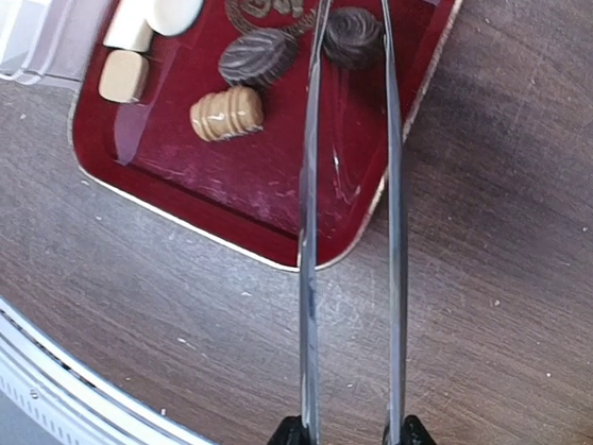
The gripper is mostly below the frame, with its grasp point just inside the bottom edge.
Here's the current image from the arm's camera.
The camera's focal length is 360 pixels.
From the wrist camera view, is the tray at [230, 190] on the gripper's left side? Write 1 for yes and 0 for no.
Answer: 1
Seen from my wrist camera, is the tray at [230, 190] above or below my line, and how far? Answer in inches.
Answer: up 1.6
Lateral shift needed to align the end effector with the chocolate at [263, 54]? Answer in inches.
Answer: left 1.5
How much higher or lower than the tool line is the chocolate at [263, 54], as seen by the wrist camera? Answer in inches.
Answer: up 4.1
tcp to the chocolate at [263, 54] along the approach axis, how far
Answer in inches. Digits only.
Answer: 3.7
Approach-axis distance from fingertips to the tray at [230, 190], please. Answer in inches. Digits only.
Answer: 3.9
